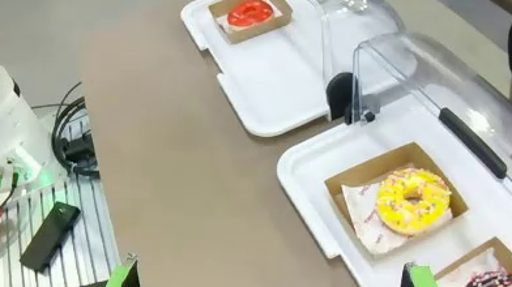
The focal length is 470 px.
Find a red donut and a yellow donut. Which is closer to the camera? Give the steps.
Red donut: pixel (252, 12), depth ~ 91.7 cm
Yellow donut: pixel (412, 200), depth ~ 56.8 cm
Compare the depths: 56.8 < 91.7
Answer: yellow donut
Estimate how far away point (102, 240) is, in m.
0.832
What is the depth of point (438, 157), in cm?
63.1
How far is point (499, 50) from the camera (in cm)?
204.0
